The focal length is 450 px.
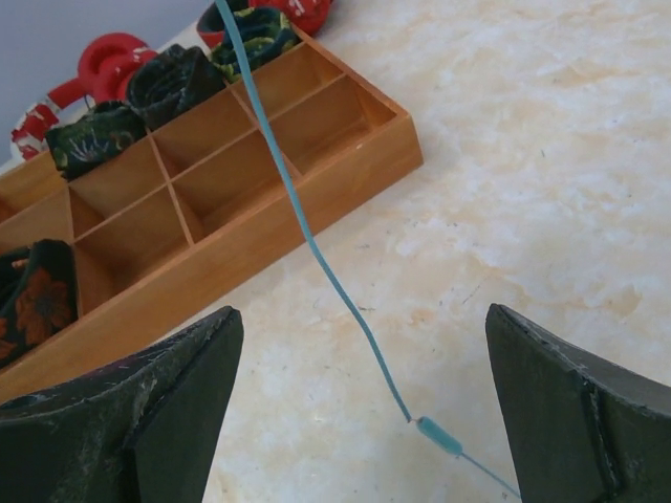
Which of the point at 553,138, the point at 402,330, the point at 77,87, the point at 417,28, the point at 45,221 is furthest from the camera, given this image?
the point at 77,87

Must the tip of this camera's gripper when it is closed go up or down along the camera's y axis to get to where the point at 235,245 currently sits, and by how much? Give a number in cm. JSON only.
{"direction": "up", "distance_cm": 2.5}

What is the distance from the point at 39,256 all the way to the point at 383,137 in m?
0.234

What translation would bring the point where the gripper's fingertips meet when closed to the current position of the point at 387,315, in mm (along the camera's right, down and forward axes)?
(23, 18, 131)

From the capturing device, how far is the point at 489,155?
328mm

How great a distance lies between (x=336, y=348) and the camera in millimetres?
279

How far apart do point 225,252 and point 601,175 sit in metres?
0.255

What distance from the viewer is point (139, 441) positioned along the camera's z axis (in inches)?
3.41

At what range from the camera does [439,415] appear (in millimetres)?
233

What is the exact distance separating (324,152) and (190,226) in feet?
0.427

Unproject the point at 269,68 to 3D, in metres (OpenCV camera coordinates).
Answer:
(-0.060, -0.169, 0.426)

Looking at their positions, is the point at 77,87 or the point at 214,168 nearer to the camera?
the point at 214,168

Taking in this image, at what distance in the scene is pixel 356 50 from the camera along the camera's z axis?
1.581ft

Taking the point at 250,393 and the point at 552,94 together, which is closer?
the point at 250,393

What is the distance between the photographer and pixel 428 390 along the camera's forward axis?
0.243m

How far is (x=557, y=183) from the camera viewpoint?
0.292m

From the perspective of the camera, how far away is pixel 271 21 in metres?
0.454

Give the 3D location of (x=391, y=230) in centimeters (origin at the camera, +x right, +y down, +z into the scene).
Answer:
(4.0, -1.5, 31.9)

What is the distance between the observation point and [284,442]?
256 millimetres

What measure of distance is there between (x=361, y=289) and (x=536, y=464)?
0.199 meters

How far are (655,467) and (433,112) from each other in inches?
13.96

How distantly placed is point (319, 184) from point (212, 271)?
0.310 feet

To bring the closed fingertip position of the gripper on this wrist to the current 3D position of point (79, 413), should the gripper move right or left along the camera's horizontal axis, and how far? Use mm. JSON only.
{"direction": "left", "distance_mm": 48}

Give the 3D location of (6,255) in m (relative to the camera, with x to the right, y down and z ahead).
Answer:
(-0.231, 0.003, 0.339)

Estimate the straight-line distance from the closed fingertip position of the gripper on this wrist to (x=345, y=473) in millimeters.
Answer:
127

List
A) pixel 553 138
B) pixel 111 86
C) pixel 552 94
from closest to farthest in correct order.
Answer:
pixel 553 138 < pixel 552 94 < pixel 111 86
